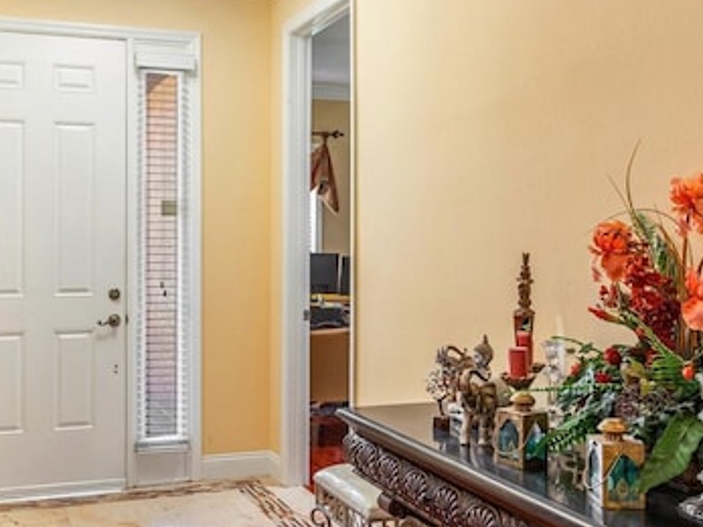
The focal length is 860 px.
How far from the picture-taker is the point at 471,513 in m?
1.91

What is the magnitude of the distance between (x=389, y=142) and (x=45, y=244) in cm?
188

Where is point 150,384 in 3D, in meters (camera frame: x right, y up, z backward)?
(-1.06, -0.64, -4.48)

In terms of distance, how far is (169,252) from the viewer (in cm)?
448

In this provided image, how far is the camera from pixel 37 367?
418 cm

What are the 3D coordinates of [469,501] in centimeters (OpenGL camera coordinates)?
(25, -52, -193)

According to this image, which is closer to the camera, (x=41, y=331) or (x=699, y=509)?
(x=699, y=509)

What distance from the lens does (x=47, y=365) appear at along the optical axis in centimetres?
420

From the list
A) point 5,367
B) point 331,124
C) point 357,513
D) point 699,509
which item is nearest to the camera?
point 699,509

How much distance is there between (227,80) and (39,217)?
4.04ft

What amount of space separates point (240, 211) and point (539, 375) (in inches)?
95.0

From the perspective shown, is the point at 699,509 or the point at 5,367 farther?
the point at 5,367

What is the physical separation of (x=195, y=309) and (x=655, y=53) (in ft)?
9.57

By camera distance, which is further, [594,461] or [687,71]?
[687,71]

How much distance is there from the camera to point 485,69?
280 cm

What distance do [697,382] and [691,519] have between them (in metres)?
0.28

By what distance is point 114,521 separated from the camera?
12.6 feet

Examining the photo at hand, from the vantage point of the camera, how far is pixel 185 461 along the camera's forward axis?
14.8ft

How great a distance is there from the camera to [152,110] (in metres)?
4.43

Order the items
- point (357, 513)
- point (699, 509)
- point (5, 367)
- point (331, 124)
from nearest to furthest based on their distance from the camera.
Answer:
point (699, 509) → point (357, 513) → point (5, 367) → point (331, 124)

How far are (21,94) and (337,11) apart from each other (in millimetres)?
1606

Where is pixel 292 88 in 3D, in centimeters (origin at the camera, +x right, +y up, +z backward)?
(-31, 90, -440)

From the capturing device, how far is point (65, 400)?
167 inches
